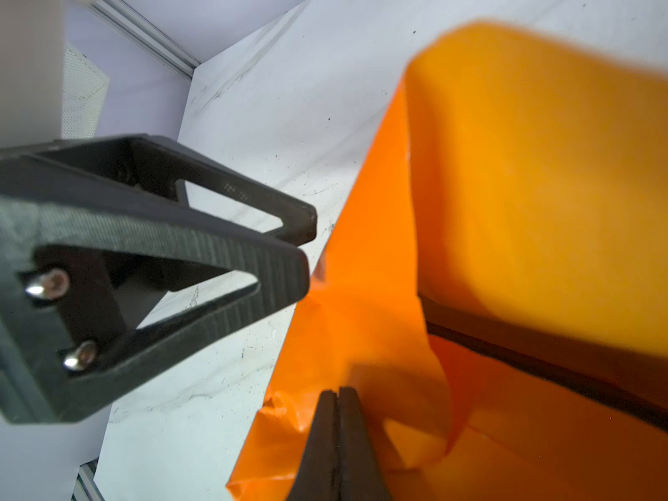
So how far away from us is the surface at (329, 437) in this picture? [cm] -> Depth: 7.3 cm.
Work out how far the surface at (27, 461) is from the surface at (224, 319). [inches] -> Roughly 25.0 in in a straight line.
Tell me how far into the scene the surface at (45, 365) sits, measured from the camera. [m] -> 0.072 m or so.
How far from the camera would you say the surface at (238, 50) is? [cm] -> Close to 46.5 cm.
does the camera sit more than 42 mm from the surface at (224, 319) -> yes
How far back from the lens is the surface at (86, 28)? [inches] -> Looks like 17.8 in.
